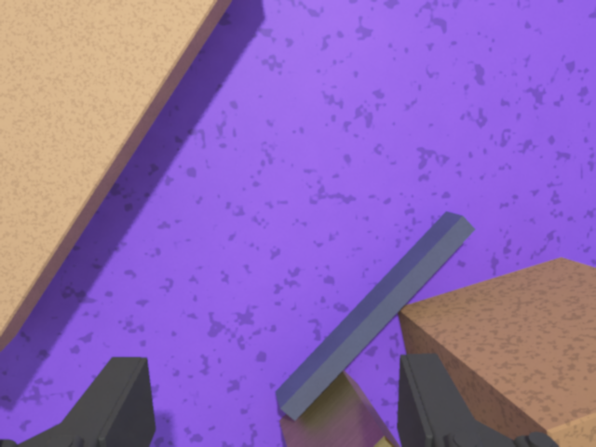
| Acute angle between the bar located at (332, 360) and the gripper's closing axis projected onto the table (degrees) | 44 |
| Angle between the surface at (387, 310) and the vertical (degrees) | 90 |
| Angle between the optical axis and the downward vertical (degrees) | 14 |
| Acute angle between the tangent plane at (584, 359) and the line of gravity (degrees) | 0 |
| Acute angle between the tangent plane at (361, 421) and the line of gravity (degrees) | 0 |
